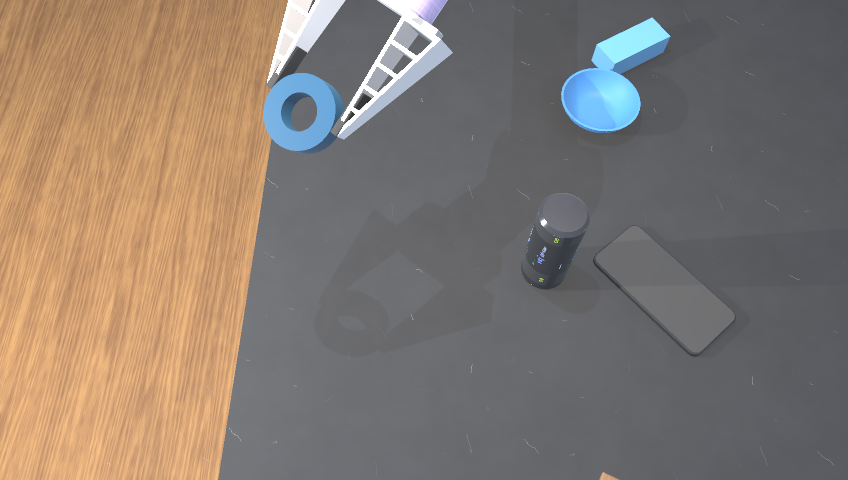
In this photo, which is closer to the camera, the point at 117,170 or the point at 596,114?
the point at 596,114

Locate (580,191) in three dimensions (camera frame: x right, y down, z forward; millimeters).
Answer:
(194, -60, 945)

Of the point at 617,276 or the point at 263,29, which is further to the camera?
the point at 263,29

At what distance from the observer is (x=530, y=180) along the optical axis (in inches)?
37.42

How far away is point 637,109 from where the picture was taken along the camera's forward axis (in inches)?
38.21

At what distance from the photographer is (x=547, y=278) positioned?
85.0 centimetres

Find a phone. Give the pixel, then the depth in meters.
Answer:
(664, 290), 0.875 meters

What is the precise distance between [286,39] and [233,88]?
1197 mm

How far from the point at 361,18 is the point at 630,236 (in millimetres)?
482

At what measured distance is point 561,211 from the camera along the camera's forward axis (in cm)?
77.4

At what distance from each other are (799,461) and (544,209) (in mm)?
377

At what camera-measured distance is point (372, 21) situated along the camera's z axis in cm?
106.8

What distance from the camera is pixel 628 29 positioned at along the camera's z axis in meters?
1.032

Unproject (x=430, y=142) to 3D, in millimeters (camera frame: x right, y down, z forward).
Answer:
(8, -125, 973)

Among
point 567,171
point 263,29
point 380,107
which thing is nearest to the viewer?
point 380,107

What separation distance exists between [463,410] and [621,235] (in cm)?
28.6

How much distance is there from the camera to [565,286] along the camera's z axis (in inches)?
34.76

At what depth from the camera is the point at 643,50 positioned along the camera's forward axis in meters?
1.018

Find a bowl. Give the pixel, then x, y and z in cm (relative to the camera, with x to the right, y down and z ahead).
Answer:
[600,100], at (23.4, -18.5, 100.8)
